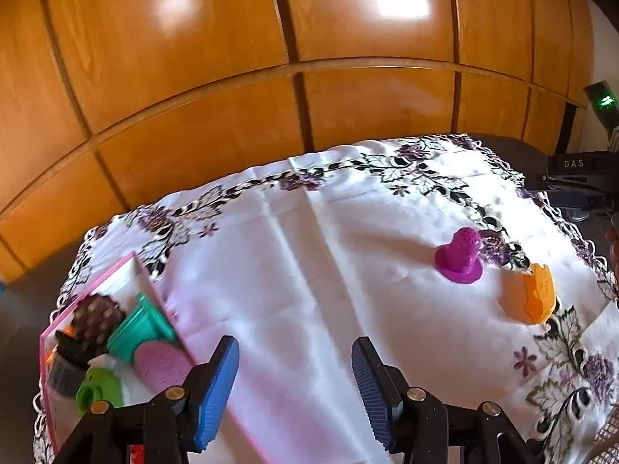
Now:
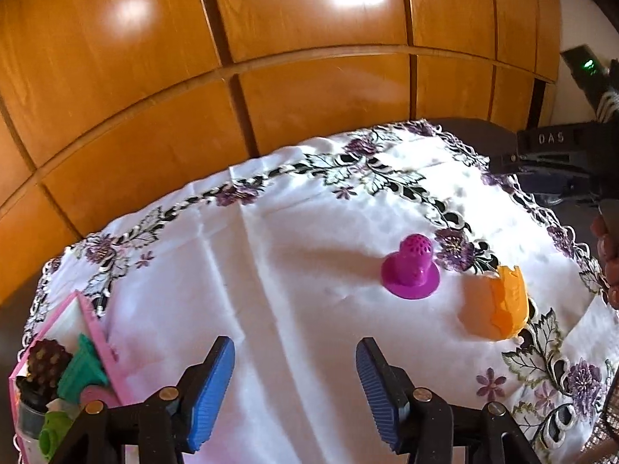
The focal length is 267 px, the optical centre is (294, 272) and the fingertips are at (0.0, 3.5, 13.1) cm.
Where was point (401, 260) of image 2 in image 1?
[454, 249]
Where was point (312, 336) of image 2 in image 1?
[379, 306]
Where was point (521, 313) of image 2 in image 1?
[549, 302]
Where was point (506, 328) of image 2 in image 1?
[536, 315]
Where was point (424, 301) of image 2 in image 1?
[470, 286]
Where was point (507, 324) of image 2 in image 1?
[537, 311]
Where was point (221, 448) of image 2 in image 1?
[292, 404]
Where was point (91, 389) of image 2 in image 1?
[150, 344]
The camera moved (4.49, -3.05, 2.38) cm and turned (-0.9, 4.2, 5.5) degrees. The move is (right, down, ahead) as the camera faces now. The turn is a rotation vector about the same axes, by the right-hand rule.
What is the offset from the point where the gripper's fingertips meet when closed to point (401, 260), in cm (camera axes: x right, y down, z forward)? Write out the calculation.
In image 1: (454, 249)
Lens distortion: too large to triangulate
Depth by eye ≈ 20.9 cm
Right of the camera ≈ 8.9 cm
Down from the camera ≈ -1.0 cm
Offset = (right, down, depth) - fingertips = (8.9, -1.0, 20.9) - (0.0, 3.5, 13.1) = (8.9, -4.5, 7.8) cm
If I closed now, would that point be between the fingertips? no
